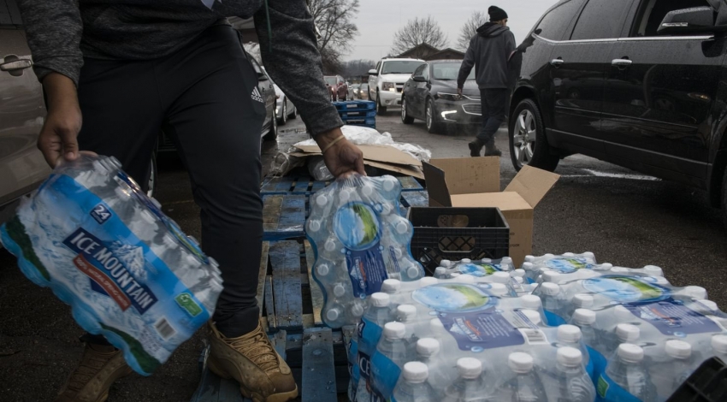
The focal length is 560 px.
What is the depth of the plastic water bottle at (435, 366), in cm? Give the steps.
Edge pixels: (419, 338), (442, 395)
Real span ≈ 13.8 cm
Span in the image = √((442 - 419)² + (395 - 338)²) = 61 px
Depth = focal length × real span / span in the image = 560 × 13.8 / 61 = 126.7 cm
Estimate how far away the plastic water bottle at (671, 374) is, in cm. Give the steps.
Edge pixels: (690, 344), (657, 399)
Real span ≈ 14.3 cm
Span in the image = √((690 - 657)² + (399 - 344)²) = 64 px
Depth = focal length × real span / span in the image = 560 × 14.3 / 64 = 125.1 cm
